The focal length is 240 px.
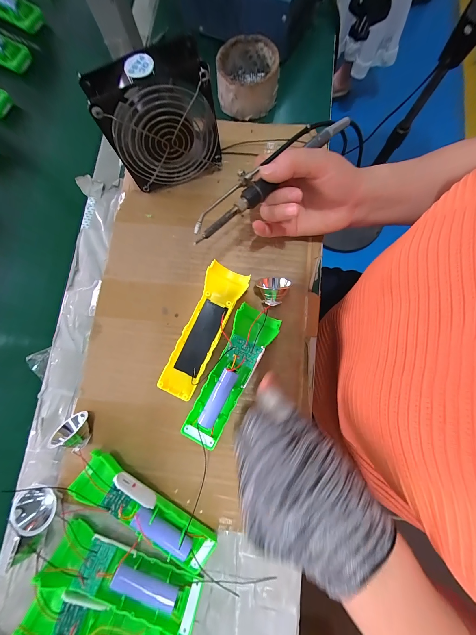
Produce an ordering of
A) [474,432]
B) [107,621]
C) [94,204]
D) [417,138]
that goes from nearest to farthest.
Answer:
1. [474,432]
2. [107,621]
3. [94,204]
4. [417,138]

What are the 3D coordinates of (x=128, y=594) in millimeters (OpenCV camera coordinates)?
(-106, 269, 233)

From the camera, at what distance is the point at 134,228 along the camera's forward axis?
1.092 feet

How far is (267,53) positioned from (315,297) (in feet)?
1.171

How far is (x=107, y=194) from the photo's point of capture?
35.3 cm

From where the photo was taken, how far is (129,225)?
0.335 metres

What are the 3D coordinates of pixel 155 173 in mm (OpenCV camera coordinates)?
(-107, -187, 312)

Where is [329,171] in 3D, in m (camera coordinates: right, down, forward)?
(0.092, -0.146, 0.241)

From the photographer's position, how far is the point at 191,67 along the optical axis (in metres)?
0.232

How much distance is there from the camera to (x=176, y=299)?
0.312 metres

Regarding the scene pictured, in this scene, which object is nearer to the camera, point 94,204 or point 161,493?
point 161,493

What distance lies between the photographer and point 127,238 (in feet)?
1.077

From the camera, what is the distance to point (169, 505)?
25.6 centimetres

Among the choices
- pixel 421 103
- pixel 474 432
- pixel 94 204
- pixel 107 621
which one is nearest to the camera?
pixel 474 432

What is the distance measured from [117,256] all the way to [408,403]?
0.356m

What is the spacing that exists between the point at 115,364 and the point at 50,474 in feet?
0.473

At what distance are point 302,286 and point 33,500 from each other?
0.385m

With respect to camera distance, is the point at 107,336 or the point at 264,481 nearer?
the point at 264,481

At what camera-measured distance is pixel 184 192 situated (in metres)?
0.338

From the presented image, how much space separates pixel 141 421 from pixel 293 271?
264 millimetres

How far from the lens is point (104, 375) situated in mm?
299

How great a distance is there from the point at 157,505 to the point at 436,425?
0.870ft

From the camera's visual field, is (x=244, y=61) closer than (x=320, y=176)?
No
